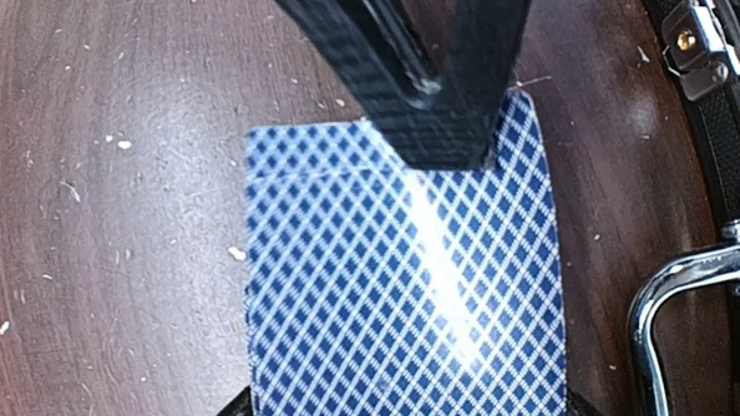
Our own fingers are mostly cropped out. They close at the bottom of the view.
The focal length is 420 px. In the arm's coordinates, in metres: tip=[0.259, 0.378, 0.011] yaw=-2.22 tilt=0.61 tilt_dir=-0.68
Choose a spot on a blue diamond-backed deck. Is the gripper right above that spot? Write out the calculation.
Blue diamond-backed deck: at (406, 300)
Spot straight below the gripper: (406, 409)
Offset right in the image: about 0.000 m
Offset up in the image: about 0.029 m
Image right, in the arm's axes = (cos(yaw), sin(yaw)) = (cos(-2.22), sin(-2.22)) = (-0.605, -0.797)
Image up, in the arm's axes = (-sin(yaw), cos(yaw)) = (0.797, -0.605)
Move = offset right * image right + offset up * image up = 0.000 * (-0.605, -0.797) + 0.029 * (0.797, -0.605) = (0.023, -0.018) m
Target = tip + move = (0.259, 0.378) + (0.023, -0.018) = (0.282, 0.360) m
Length of the move = sqrt(0.023^2 + (-0.018)^2) = 0.029 m
Lined up (within 0.02 m)? 0.029 >= 0.02, so no
